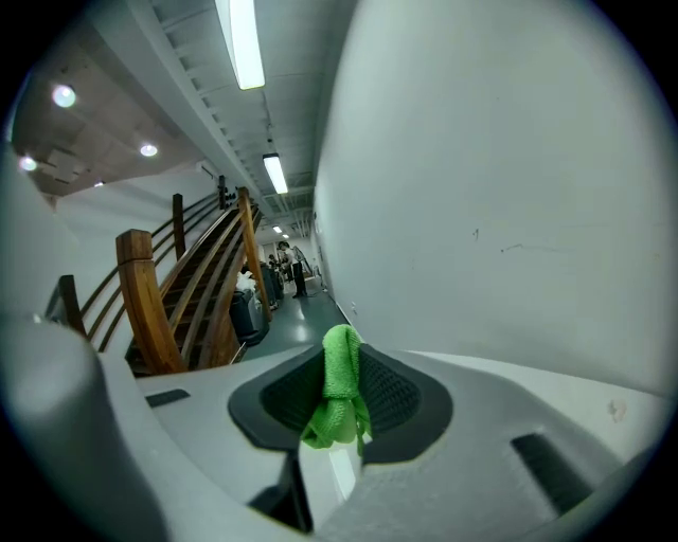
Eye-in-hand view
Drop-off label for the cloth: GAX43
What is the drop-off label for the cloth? The drop-off label for the cloth is GAX43.
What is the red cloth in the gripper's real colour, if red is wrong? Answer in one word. Green
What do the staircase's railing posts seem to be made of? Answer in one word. Wood
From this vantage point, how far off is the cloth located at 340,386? about 8.9 centimeters
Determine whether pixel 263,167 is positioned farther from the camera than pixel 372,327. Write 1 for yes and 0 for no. 1
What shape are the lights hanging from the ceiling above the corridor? They are long rectangles.
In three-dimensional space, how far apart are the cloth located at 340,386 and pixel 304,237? about 428.9 centimeters
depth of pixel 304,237 about 417.9 centimeters
